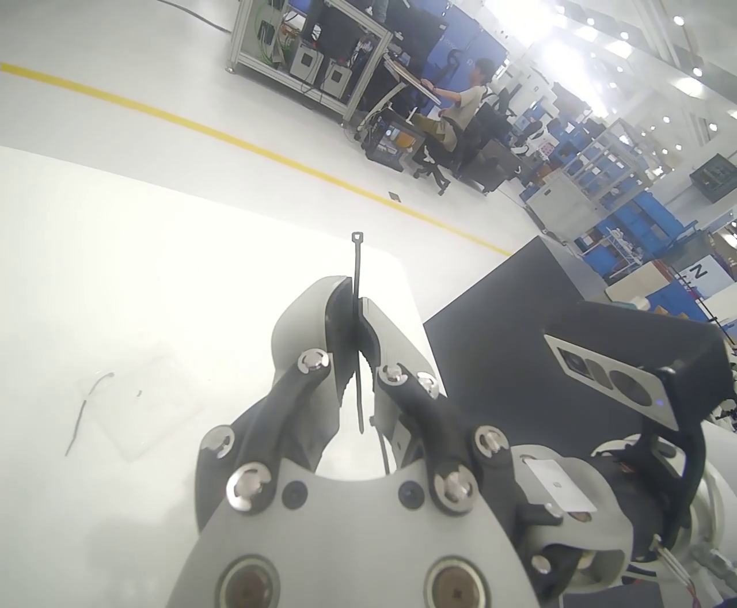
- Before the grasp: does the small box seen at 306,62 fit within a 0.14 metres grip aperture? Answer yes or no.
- no
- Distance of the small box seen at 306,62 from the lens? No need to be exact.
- 2.4 metres from the camera.
